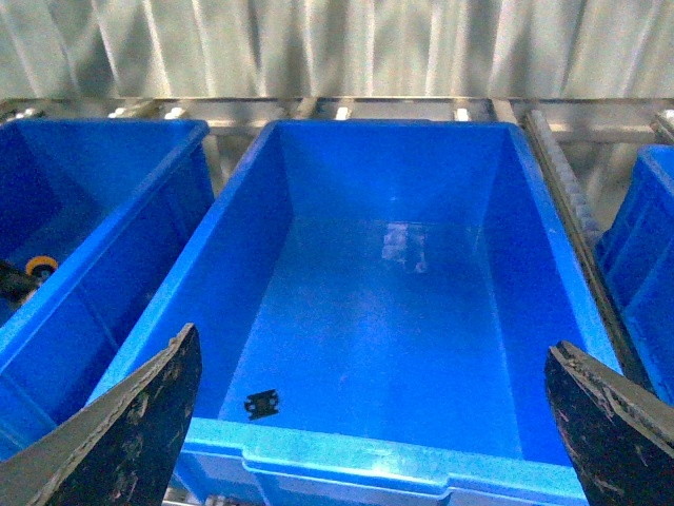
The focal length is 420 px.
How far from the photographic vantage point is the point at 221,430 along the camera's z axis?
262 millimetres

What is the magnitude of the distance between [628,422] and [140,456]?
0.288ft

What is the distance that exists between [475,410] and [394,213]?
0.363 m

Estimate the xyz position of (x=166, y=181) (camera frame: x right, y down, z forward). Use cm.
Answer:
(-21.6, -9.7, 53.0)

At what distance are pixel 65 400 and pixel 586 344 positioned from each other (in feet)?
1.443

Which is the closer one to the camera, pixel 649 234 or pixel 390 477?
pixel 390 477

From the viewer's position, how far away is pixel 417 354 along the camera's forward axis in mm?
509

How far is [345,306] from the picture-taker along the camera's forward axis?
1.892 ft

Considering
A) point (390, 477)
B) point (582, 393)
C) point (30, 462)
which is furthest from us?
point (390, 477)

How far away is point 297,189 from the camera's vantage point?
2.341 feet

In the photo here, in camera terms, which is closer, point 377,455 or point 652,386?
point 377,455

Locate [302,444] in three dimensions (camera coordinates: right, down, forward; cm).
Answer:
(-2.1, 11.1, 24.8)

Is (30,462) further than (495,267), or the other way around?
(495,267)

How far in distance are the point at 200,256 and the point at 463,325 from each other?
33.6 centimetres

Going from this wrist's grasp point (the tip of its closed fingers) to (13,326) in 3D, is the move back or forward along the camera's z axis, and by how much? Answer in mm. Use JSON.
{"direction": "forward", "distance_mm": 237}

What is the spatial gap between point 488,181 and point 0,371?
638 mm

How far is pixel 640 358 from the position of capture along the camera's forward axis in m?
0.481

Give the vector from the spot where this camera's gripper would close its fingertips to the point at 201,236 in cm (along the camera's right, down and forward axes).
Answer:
(-14.7, -4.5, 32.8)

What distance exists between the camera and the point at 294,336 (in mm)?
537

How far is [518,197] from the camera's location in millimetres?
526

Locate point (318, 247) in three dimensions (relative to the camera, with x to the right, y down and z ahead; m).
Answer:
(-0.031, -0.018, 0.681)

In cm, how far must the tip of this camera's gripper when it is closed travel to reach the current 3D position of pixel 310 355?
42.5

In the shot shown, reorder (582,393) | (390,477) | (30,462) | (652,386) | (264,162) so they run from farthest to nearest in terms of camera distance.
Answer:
(264,162), (652,386), (390,477), (582,393), (30,462)

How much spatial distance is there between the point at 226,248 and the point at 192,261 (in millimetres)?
82

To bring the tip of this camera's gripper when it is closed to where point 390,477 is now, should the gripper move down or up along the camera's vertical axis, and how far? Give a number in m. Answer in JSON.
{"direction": "down", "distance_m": 0.096}

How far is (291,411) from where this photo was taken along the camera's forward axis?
1.487 feet

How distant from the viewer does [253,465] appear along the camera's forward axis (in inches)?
9.51
